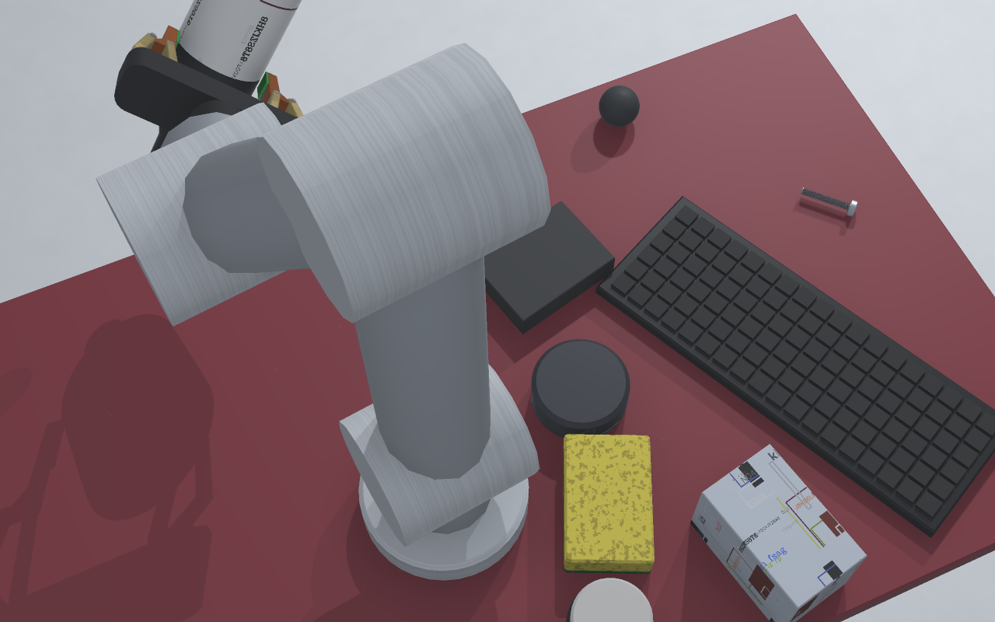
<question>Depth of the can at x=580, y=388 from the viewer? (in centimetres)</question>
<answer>112.9 centimetres</answer>
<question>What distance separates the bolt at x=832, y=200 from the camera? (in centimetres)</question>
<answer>124.6 centimetres</answer>
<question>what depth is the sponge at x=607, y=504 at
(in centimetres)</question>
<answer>108.5 centimetres</answer>
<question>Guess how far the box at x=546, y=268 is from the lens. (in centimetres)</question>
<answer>119.4 centimetres</answer>
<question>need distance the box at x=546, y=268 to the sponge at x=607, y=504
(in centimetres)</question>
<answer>23.0 centimetres</answer>
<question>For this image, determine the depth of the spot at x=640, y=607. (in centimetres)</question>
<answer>96.6 centimetres</answer>
